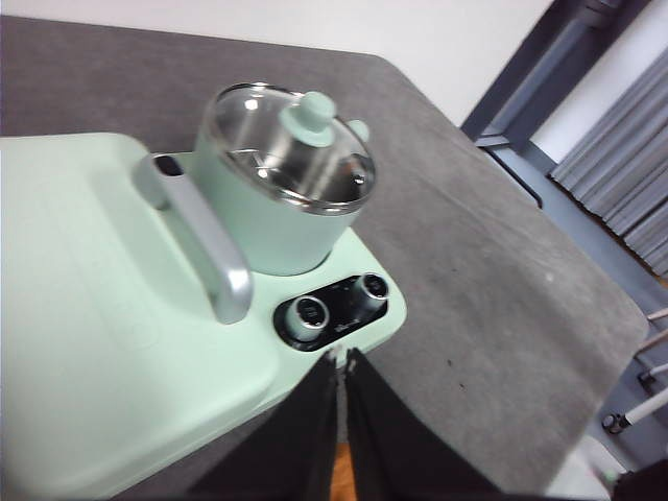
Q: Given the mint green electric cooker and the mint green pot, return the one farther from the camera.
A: Ranking the mint green electric cooker and the mint green pot by depth, the farther comes out as the mint green pot.
